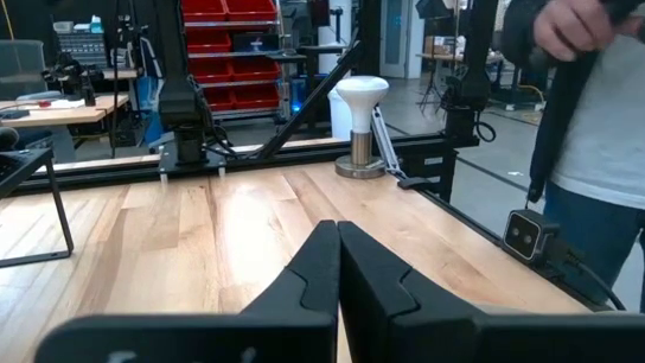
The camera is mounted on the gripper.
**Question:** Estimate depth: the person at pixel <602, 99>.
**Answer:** It's roughly 55.8 centimetres from the lens.

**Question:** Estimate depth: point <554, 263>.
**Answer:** It's roughly 42.1 centimetres from the lens.

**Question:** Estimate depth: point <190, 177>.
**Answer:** It's roughly 72.7 centimetres from the lens.

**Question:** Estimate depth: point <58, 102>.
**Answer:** It's roughly 214.6 centimetres from the lens.

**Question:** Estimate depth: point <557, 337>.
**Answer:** It's roughly 3.6 centimetres from the lens.

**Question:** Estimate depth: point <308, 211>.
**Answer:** It's roughly 58.2 centimetres from the lens.

